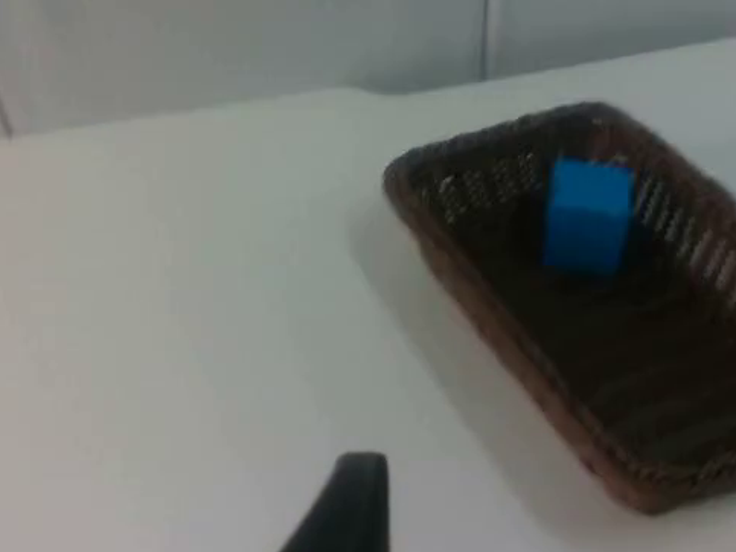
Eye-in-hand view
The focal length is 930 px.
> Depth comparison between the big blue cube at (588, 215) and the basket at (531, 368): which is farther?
The big blue cube
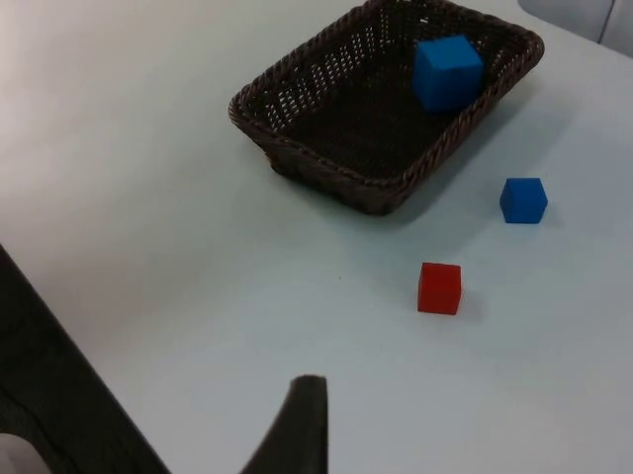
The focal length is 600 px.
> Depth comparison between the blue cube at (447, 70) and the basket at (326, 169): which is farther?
The blue cube
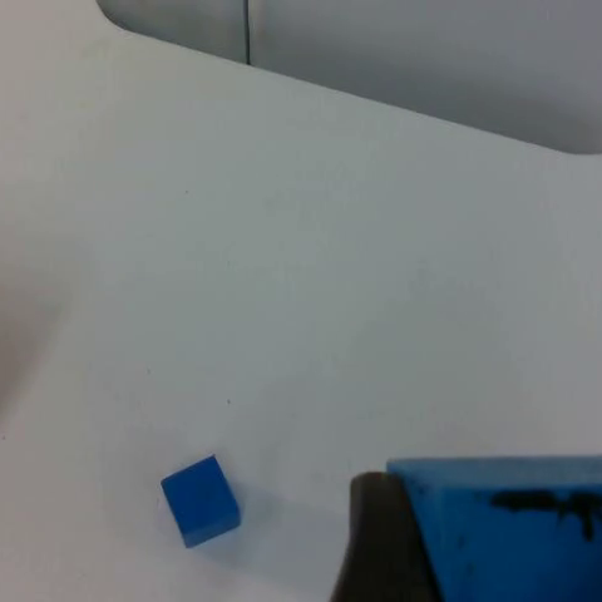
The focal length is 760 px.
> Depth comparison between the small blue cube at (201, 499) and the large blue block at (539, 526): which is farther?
The small blue cube
